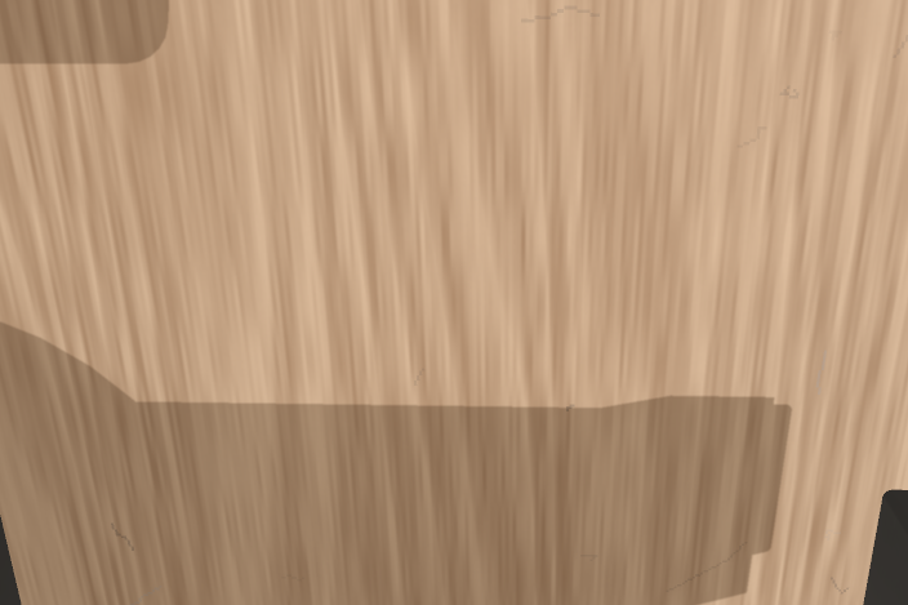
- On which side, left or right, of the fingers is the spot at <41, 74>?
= left
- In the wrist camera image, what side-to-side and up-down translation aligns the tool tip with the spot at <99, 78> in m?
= 0.044 to the left, then 0.057 up
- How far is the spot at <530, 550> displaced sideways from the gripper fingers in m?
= 0.011 to the right
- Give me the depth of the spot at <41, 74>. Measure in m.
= 0.117
